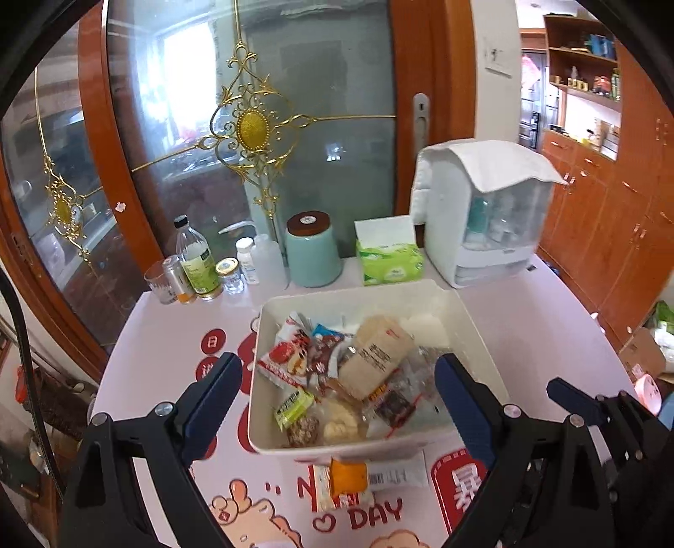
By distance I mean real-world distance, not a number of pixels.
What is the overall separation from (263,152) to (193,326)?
389mm

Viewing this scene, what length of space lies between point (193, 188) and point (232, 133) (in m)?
0.150

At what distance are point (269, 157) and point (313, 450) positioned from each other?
0.508 metres

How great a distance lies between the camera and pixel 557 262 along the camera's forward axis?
58.51 inches

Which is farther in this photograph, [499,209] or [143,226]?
[143,226]

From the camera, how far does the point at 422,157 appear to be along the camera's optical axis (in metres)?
0.439

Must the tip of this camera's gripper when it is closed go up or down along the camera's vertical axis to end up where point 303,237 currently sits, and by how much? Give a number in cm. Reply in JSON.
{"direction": "up", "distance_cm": 12.5}

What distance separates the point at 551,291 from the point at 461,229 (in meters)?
0.338

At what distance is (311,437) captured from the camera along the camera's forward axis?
29.1 cm

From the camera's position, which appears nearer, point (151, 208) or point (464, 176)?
point (464, 176)

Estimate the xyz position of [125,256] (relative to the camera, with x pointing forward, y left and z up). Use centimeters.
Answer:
(132.2, 141.7, 20.0)

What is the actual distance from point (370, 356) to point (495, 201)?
0.359 meters

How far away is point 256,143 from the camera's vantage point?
1.455 feet

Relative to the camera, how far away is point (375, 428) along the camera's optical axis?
286 millimetres

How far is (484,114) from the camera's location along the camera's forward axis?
0.418m

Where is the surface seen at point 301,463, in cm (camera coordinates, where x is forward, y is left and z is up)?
(28.9, 4.6, -24.0)

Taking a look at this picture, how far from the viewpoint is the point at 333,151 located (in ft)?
1.610

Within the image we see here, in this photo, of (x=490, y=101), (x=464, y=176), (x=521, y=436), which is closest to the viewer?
(x=521, y=436)

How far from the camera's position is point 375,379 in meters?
0.324

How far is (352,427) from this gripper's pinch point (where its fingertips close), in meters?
0.222

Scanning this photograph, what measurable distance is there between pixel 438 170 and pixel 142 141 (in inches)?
24.43

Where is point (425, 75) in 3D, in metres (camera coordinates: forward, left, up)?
(0.376, -0.184, 0.430)

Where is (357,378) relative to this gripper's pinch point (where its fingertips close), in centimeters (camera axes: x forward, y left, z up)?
(20.2, -3.1, -9.0)

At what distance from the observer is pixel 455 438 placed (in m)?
0.291

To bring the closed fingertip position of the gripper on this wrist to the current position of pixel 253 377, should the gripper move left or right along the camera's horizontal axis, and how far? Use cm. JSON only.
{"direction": "left", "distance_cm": 10.3}

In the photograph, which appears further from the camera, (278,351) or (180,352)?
(180,352)

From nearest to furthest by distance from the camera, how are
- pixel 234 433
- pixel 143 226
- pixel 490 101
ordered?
1. pixel 234 433
2. pixel 490 101
3. pixel 143 226
